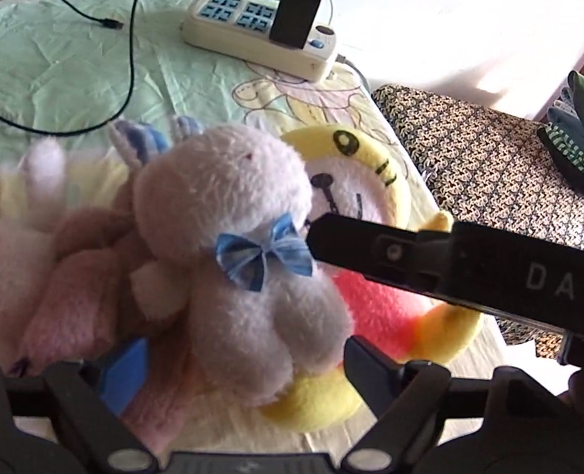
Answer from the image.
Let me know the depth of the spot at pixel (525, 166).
The spot at pixel (525, 166) sits about 73.4 centimeters away.
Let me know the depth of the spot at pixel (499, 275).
The spot at pixel (499, 275) sits about 8.2 centimeters away.
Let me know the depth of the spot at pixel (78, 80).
The spot at pixel (78, 80) sits about 31.5 centimeters away.
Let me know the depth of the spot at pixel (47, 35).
The spot at pixel (47, 35) sits about 33.9 centimeters away.
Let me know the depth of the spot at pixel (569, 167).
The spot at pixel (569, 167) sits about 77.2 centimeters away.
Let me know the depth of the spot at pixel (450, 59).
The spot at pixel (450, 59) sits about 74.1 centimeters away.
